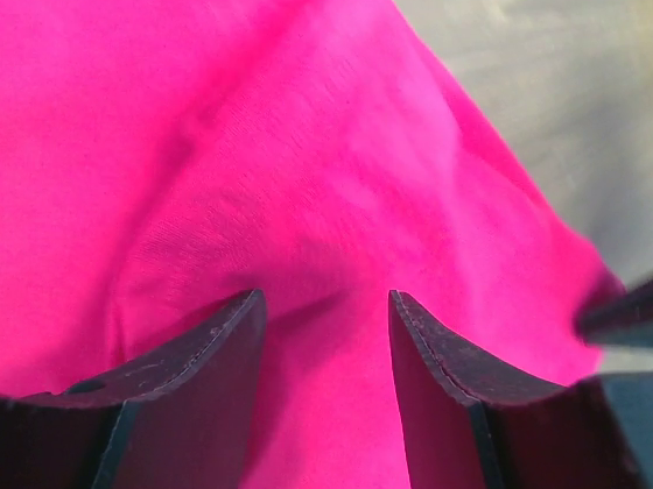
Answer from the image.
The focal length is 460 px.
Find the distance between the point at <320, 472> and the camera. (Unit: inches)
about 6.3 in
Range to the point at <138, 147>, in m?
about 0.133 m
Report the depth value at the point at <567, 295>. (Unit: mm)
about 213 mm
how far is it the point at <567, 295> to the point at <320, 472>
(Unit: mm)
about 141 mm
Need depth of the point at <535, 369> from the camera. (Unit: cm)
about 20.8 cm
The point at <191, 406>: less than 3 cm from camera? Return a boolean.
false
